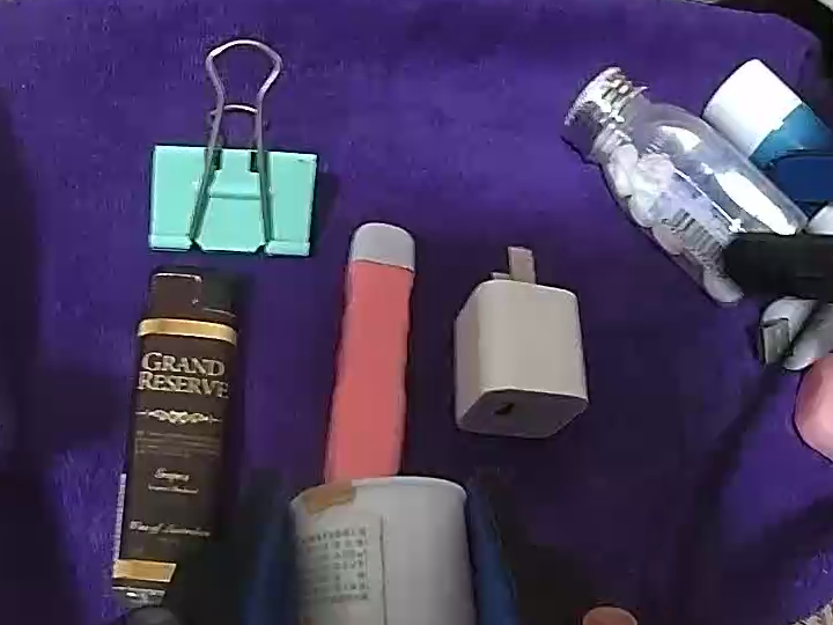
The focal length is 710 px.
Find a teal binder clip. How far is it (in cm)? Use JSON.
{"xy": [233, 198], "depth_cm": 17.6}
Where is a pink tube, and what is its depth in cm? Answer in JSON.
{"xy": [369, 348], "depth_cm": 16.5}
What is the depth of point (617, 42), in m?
0.246
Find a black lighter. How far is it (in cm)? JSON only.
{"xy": [176, 419], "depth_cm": 14.8}
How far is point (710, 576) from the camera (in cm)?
16.6
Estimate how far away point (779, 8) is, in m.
0.312
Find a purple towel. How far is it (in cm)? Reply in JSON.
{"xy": [483, 61], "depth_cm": 23.4}
